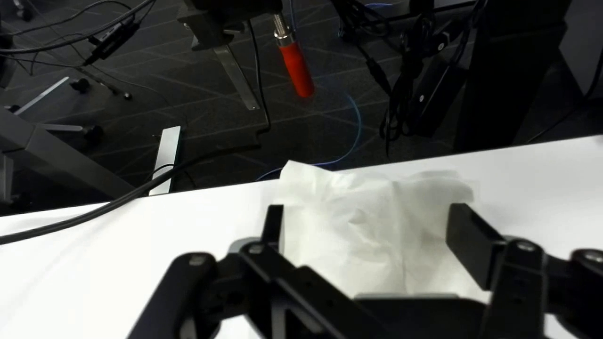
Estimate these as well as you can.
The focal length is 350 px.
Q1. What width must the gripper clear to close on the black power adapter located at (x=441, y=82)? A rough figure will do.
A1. 5 cm.

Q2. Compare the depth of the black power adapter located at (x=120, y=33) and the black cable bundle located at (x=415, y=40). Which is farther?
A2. The black power adapter.

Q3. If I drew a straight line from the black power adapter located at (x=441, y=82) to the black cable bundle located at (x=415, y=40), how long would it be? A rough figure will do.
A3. 7 cm.

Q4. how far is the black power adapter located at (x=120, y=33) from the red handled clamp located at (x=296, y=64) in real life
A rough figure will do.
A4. 51 cm.

